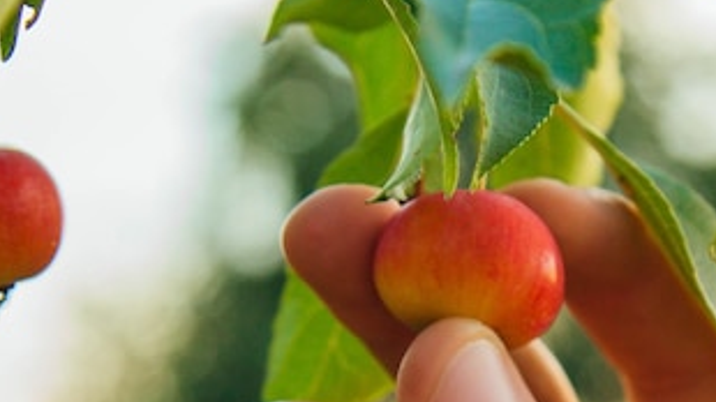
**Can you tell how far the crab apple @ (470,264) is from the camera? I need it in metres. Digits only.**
0.32

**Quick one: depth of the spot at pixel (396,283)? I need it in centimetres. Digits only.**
33

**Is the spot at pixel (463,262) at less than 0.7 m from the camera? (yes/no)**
yes

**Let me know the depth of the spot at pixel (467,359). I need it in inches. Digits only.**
13

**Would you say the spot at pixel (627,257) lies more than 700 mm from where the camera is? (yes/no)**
no

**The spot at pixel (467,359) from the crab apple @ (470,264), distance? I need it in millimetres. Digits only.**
13

